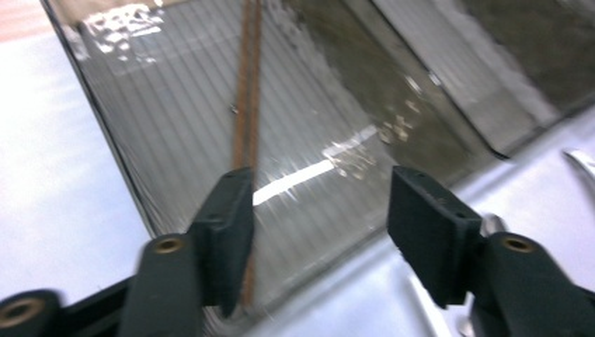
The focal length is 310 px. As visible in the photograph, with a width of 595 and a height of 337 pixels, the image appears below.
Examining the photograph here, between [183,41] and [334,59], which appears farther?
[183,41]

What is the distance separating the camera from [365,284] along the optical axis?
0.662ft

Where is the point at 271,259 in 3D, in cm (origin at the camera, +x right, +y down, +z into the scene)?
(-1.7, 5.8, 19.7)

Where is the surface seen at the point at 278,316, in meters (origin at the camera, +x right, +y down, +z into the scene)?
(-0.011, 0.091, 0.186)

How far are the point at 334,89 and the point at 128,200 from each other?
0.169 metres

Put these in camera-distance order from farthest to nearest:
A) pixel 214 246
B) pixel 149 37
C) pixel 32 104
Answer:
pixel 149 37 → pixel 32 104 → pixel 214 246

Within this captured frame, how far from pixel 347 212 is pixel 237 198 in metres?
0.146

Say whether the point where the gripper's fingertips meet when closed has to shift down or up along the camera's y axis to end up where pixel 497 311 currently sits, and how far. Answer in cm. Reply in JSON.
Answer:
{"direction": "down", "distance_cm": 2.0}

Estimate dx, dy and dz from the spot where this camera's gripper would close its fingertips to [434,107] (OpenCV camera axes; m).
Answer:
(0.067, -0.042, 0.057)

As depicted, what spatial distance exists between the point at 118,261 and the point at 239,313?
0.079 meters

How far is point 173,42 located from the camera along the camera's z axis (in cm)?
24.6

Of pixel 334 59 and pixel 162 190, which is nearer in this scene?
pixel 162 190

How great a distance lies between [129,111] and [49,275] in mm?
114

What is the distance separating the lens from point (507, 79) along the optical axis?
29.2 cm

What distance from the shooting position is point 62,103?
212mm

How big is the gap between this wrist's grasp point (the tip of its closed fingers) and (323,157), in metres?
0.118

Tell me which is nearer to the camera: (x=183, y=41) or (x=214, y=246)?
(x=214, y=246)

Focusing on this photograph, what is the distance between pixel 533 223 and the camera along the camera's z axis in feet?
0.789

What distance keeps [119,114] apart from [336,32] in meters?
0.163

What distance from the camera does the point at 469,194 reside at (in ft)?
0.790

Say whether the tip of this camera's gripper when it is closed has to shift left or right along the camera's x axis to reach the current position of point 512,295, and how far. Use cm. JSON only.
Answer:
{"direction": "right", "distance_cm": 2.8}

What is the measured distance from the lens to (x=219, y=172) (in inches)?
8.35

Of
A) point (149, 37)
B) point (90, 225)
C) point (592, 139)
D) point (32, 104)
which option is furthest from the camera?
point (592, 139)

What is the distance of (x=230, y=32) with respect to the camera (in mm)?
259

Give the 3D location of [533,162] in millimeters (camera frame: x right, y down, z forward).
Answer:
(207, -6, 264)

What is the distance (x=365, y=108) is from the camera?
223 millimetres

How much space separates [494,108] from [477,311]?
0.881 ft
